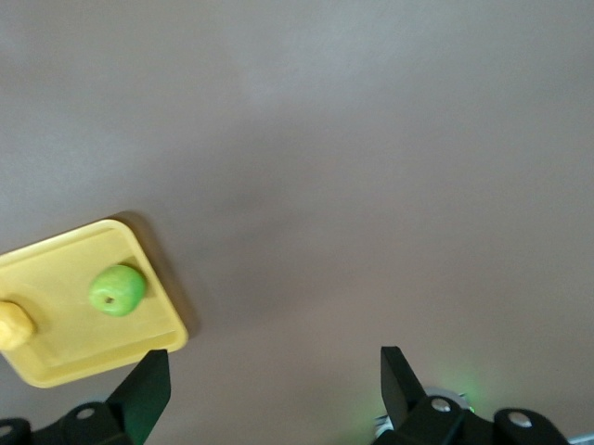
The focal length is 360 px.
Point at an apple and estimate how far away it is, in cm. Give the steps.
Location: (118, 287)
Edge pixels: (103, 312), (131, 267)
Size in pixels = √((131 − 103)² + (312 − 267)²) = 53 px
Actual size ≈ 8.2 cm
Distance = focal length × actual size ÷ size in pixels = 360 × 8.2 ÷ 53 = 55.7 cm
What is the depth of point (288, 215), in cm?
58.2
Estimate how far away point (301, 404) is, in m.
0.725
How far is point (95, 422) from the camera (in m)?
0.099
